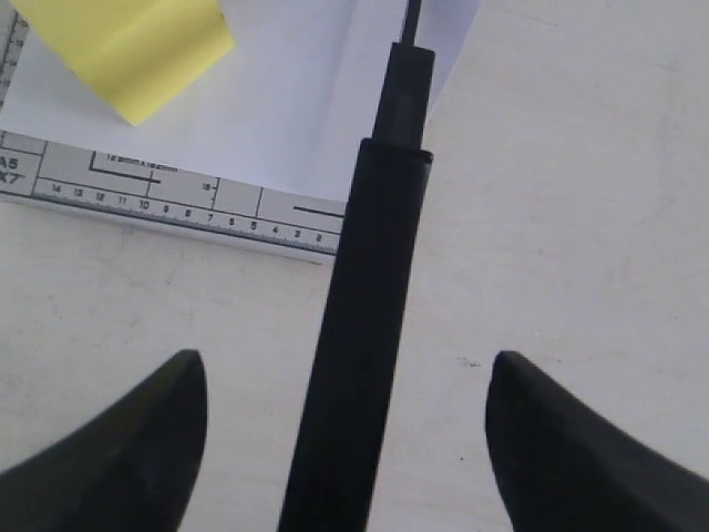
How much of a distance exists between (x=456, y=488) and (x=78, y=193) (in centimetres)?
22.4

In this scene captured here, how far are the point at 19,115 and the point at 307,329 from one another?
0.17 meters

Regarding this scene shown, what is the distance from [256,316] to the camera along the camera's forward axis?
0.910 ft

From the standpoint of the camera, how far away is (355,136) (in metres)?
0.24

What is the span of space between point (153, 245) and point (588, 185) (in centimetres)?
22.7

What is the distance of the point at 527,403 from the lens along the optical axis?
0.325 ft

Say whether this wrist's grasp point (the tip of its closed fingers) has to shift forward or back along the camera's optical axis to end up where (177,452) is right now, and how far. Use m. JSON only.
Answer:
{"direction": "back", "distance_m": 0.019}

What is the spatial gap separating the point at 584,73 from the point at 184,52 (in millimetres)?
204

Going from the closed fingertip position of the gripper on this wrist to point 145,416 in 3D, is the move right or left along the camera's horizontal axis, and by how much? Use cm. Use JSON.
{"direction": "left", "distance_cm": 3.2}

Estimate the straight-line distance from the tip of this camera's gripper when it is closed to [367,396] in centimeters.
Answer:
3.0

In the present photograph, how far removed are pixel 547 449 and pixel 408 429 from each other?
0.19 meters

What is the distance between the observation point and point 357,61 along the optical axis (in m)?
0.25

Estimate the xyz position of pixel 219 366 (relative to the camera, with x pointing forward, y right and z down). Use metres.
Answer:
(0.274, -0.064, 0.065)

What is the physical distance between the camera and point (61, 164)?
24.8cm

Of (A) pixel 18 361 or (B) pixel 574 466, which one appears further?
(A) pixel 18 361

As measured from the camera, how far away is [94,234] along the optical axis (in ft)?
0.93

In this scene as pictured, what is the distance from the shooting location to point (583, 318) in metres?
0.28

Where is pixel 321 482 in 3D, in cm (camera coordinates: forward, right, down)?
(8.9, -0.4, 4.0)

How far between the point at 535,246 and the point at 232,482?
191 millimetres

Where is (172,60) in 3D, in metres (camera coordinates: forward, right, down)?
(0.228, -0.073, -0.072)

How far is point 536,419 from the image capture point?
0.314 ft

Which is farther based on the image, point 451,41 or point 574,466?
point 451,41

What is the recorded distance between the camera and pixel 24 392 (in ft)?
0.89

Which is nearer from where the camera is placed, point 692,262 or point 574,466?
point 574,466

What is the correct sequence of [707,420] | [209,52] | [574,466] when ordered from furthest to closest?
[707,420] > [209,52] > [574,466]

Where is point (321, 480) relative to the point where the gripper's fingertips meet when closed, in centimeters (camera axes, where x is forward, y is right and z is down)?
(-3.2, -0.4, 0.5)

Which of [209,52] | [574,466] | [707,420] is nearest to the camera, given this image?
[574,466]
